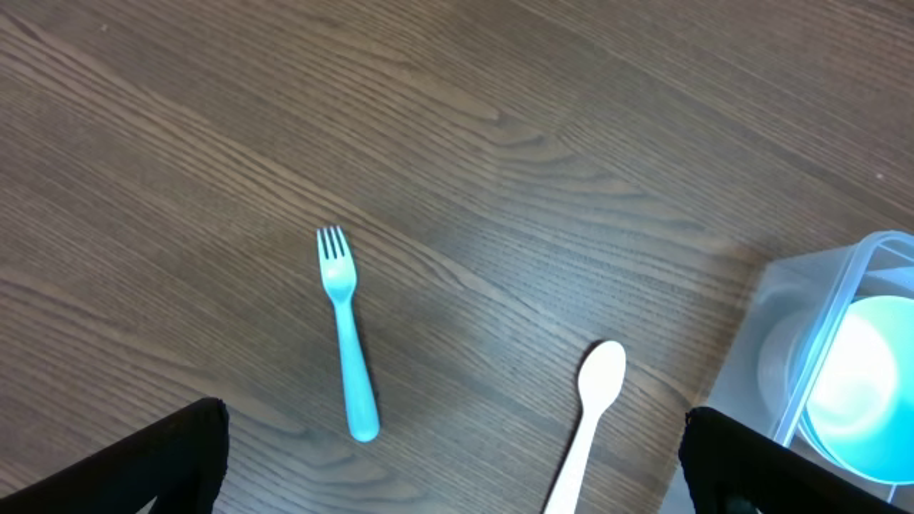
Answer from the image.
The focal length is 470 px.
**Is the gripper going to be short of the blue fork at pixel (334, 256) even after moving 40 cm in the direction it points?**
no

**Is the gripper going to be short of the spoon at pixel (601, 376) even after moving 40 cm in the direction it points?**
no

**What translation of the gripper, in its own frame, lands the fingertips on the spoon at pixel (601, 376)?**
10.7 cm right, 16.0 cm down, 20.2 cm forward

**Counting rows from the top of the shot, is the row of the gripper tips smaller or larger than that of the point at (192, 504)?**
smaller

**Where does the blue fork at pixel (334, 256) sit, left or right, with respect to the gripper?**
left

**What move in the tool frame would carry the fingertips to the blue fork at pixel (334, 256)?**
9.2 cm left, 7.8 cm down, 23.9 cm forward

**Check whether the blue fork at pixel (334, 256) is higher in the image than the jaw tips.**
yes

